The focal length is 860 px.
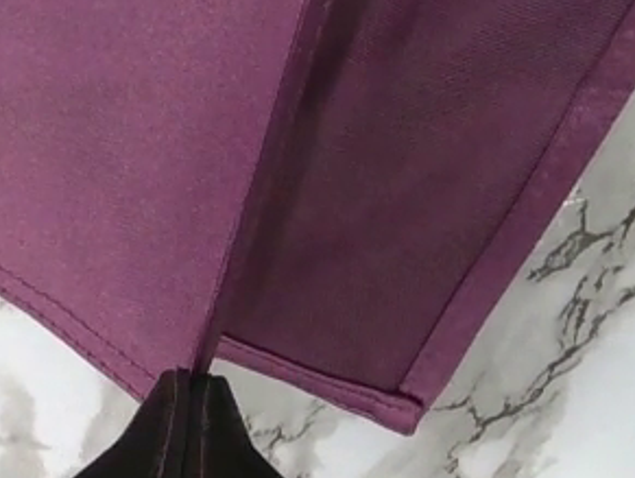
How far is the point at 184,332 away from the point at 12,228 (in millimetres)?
45

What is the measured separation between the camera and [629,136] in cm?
15.1

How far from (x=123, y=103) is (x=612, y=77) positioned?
9.0 centimetres

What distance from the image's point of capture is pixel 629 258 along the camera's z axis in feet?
0.527

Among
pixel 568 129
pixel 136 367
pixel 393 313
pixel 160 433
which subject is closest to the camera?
pixel 160 433

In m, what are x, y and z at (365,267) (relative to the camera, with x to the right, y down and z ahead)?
(0.009, 0.006, 0.169)

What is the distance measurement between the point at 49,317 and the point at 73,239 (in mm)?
22

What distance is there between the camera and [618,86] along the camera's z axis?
0.482 feet

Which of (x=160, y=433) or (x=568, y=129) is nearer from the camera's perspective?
(x=160, y=433)

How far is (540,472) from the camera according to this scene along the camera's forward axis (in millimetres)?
186

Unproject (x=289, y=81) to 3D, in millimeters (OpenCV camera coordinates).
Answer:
(-5, -28, 158)

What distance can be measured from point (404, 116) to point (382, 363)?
52 millimetres

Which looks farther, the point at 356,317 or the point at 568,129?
the point at 356,317

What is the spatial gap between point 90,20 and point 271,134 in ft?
0.135

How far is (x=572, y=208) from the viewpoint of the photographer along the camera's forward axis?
158 mm

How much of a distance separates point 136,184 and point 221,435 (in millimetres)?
81

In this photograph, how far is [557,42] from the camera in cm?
14.5

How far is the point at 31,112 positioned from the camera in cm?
17.3

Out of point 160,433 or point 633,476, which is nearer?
point 160,433

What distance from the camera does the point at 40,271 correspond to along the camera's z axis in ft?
0.619

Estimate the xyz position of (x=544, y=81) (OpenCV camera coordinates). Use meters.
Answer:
(0.038, -0.026, 0.148)

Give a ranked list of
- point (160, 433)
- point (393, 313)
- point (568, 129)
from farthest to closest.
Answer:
point (393, 313), point (568, 129), point (160, 433)

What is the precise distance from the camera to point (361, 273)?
0.556ft
